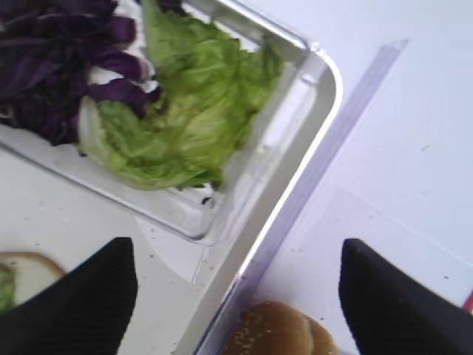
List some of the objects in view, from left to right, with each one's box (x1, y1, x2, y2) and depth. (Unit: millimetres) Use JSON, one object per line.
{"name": "clear plastic tray", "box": [0, 0, 329, 244], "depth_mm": 270}
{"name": "round sandwich bread", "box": [0, 252, 65, 305], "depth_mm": 258}
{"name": "purple cabbage", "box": [0, 0, 148, 145], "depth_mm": 222}
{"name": "green lettuce", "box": [0, 264, 15, 314], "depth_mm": 255}
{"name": "purple cabbage", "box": [89, 79, 160, 118], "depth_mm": 244}
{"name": "green lettuce", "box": [92, 0, 284, 189], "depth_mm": 236}
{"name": "round sandwich bread", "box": [221, 301, 338, 355], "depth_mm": 220}

